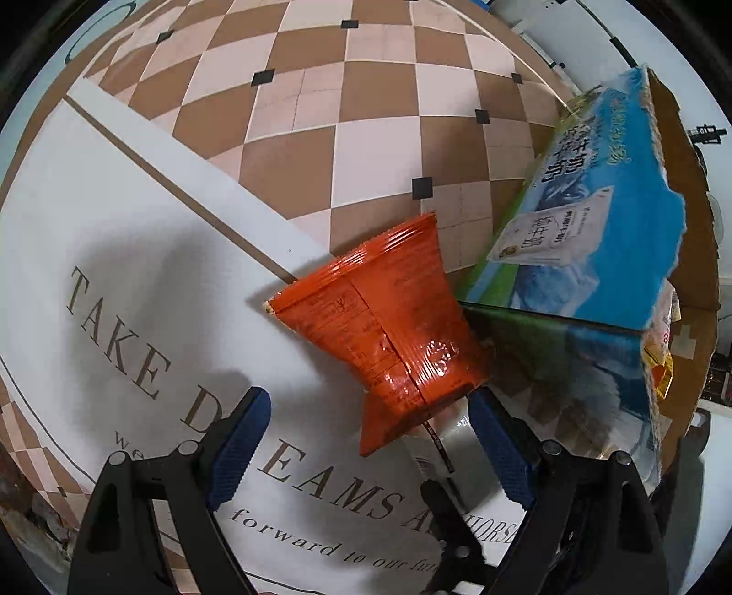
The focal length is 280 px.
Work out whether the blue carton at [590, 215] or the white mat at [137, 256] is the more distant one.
The white mat.
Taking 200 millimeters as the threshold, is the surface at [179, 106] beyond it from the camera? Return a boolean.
False
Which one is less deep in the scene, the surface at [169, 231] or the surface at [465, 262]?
The surface at [169, 231].
